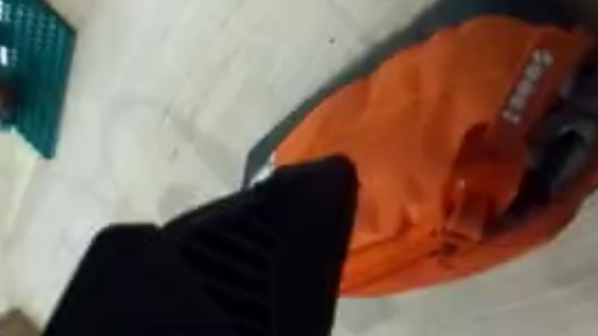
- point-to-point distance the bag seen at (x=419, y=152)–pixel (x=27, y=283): 71 cm
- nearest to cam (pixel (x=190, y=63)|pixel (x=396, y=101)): pixel (x=396, y=101)
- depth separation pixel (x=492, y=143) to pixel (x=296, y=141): 10 cm
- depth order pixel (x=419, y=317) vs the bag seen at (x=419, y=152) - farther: pixel (x=419, y=317)
